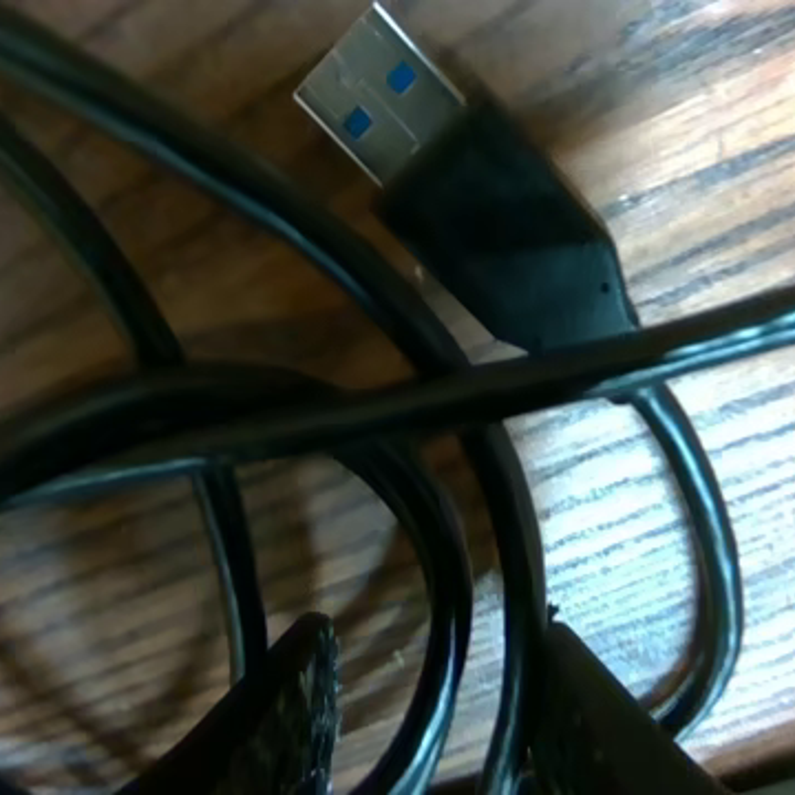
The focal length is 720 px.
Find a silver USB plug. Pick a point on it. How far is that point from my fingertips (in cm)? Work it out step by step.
Where the fingertips would meet: at (434, 653), depth: about 9.5 cm
Silver USB plug: at (378, 96), depth: about 7.3 cm
Ahead = object depth - fingertip depth = 7.3 - 9.5 = -2.2 cm
Right of the fingertips: about -0.5 cm
Down from the fingertips: about -6.5 cm
Total distance = sqrt(ahead^2 + right^2 + down^2) = sqrt((-2.2)^2 + (-0.5)^2 + (-6.5)^2) = 6.9 cm
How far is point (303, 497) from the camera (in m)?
0.09
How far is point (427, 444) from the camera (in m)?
0.09
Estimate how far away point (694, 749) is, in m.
0.12
